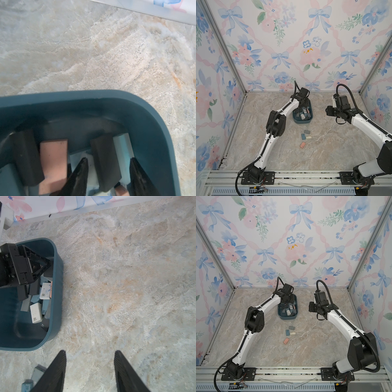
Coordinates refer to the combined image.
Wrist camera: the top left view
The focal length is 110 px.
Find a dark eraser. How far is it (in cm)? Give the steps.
Pixel: (106, 173)
Opposite edges: (94, 165), (118, 160)
Size in the image = √((118 - 94)² + (165 - 160)²) = 25 px
Physical size ≈ 2.6 cm
Distance = focal length × physical size / size in the image = 110 × 2.6 / 25 = 11.4 cm
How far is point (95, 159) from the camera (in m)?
0.11
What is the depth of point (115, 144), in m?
0.12
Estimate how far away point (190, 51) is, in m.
0.20
